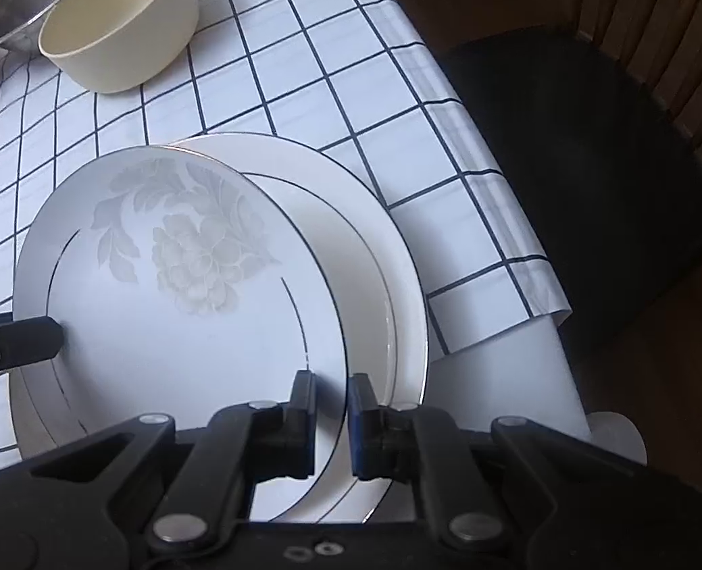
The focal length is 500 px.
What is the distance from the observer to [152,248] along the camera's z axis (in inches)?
6.58

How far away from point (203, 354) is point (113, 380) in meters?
0.043

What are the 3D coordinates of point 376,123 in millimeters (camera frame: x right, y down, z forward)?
(14, -84, 253)

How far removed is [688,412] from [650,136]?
1.713ft

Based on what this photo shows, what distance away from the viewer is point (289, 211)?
22.5cm

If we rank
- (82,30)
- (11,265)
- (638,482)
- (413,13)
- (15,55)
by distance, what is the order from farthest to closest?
(413,13)
(15,55)
(82,30)
(11,265)
(638,482)

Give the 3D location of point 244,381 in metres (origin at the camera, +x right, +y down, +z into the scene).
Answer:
(-0.035, 0.032, 0.161)

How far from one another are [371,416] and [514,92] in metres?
0.619

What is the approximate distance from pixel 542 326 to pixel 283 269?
0.117 metres

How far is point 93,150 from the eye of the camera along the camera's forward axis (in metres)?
0.294

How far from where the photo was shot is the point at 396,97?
256 millimetres

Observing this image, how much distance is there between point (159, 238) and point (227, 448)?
106 millimetres

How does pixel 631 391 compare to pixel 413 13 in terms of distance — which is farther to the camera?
pixel 413 13

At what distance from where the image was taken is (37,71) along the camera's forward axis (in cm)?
34.7

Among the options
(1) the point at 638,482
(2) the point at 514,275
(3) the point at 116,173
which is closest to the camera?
(1) the point at 638,482

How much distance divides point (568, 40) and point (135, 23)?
2.048 ft

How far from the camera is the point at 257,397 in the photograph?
0.160 meters

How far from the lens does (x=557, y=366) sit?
19.9cm

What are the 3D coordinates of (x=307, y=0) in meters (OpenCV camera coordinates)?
(-0.028, -0.191, 0.299)

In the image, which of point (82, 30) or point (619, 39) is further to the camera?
point (619, 39)

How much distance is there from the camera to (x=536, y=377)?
199 mm

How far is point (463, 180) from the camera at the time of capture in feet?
0.759

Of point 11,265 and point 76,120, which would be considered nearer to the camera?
point 11,265
